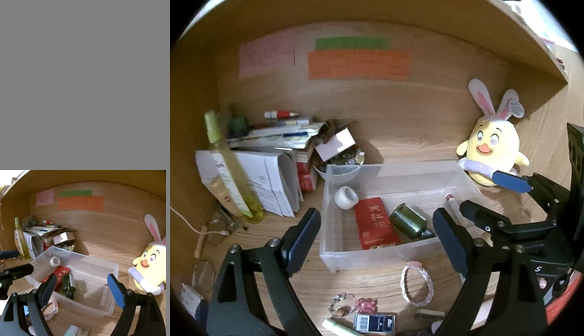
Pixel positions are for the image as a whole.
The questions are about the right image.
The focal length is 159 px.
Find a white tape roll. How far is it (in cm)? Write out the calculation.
Location: (346, 197)
Edge pixels: (337, 189), (354, 205)
Size in the image = √((354 - 337)² + (205 - 189)²) = 23 px
Actual size ≈ 3.9 cm
Distance = focal length × actual size / size in the image = 159 × 3.9 / 23 = 27.0 cm
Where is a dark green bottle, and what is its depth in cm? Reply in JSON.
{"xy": [409, 224], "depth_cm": 22.6}
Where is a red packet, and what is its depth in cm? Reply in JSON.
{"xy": [375, 225], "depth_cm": 24.6}
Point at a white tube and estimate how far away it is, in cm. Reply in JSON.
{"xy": [453, 206], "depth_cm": 28.8}
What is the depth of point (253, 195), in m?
0.226
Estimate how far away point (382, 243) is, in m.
0.205
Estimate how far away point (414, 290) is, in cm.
17.1
